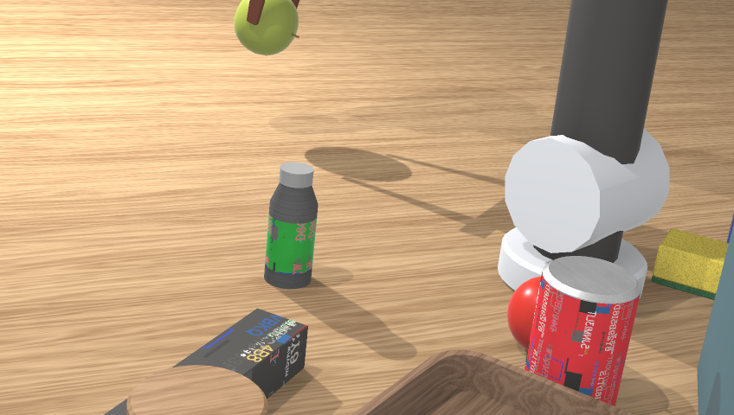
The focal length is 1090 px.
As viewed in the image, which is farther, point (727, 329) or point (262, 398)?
point (727, 329)

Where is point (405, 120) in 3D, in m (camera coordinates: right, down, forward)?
(0.053, -0.119, 1.492)

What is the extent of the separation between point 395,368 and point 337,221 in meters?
0.293

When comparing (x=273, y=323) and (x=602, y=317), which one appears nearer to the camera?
(x=602, y=317)

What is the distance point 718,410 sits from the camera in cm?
75.7

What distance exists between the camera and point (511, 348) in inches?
36.61

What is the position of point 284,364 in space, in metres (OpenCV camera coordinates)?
(-0.063, 0.119, 0.829)

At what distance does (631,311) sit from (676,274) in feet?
0.944

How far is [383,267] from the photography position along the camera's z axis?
3.453 feet

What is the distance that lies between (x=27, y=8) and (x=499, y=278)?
3.730 ft

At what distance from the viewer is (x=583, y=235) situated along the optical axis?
971 mm

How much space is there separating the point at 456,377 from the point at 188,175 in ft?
1.596

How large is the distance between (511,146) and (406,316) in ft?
1.727

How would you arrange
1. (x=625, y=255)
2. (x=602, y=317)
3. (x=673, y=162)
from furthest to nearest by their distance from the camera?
1. (x=673, y=162)
2. (x=625, y=255)
3. (x=602, y=317)

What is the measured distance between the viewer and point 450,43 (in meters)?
1.936

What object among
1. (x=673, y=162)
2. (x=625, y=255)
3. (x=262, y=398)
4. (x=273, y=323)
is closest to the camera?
(x=262, y=398)

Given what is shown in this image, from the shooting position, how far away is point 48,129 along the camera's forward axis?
1.312 metres

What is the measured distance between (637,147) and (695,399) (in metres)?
0.237

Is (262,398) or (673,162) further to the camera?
(673,162)

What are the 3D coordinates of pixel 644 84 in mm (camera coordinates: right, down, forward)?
(244, -109, 962)

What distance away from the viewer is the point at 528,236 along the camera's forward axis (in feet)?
3.336

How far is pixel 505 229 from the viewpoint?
1.172m

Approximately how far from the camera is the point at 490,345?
93.2cm
